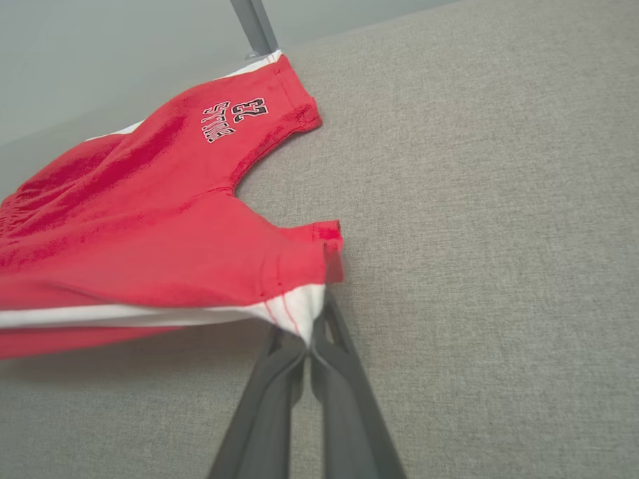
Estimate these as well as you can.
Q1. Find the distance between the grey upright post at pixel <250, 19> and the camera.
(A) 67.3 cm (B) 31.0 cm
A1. A

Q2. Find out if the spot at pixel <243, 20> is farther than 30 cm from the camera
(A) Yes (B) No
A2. A

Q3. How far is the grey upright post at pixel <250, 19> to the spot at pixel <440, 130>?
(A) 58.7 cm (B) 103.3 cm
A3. A

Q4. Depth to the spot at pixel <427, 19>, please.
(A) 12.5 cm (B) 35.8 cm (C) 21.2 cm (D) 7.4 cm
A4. B

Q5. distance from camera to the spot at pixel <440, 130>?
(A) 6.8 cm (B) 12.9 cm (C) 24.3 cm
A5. C

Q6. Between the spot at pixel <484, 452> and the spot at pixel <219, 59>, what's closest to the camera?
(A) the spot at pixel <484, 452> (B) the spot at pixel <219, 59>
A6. A

